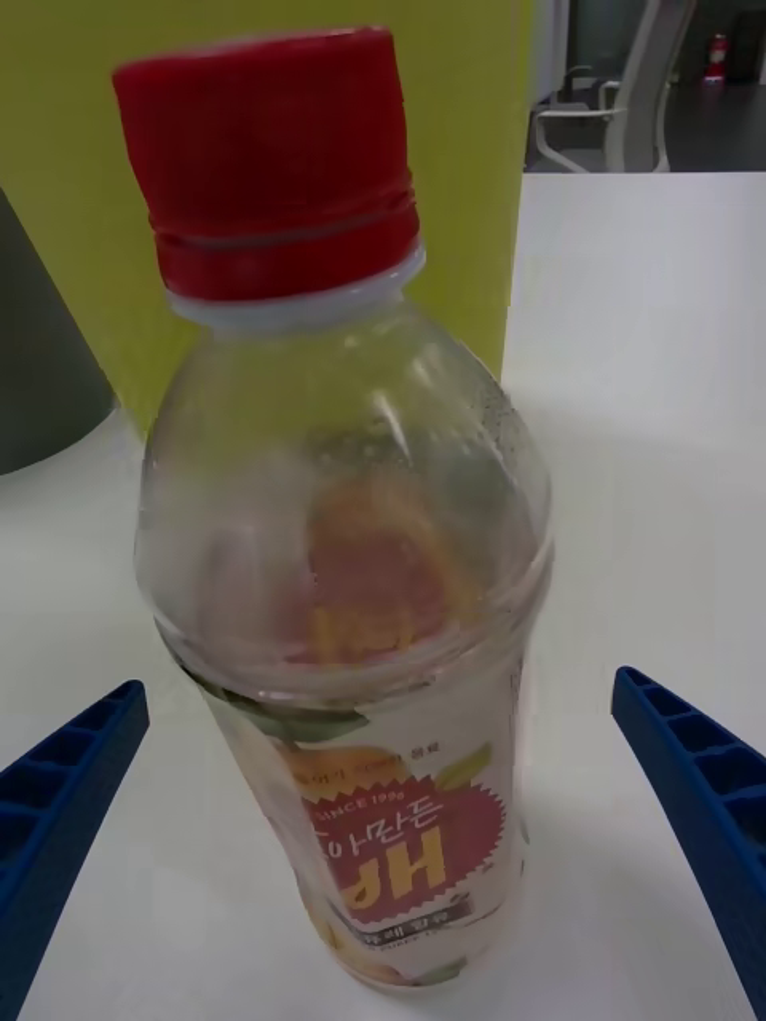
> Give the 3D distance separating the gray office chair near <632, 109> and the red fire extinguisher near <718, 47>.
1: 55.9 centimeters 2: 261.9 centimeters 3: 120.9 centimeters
2
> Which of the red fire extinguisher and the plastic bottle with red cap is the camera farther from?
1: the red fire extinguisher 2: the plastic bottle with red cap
1
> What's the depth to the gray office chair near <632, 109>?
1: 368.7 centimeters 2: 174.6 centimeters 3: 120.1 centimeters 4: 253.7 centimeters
2
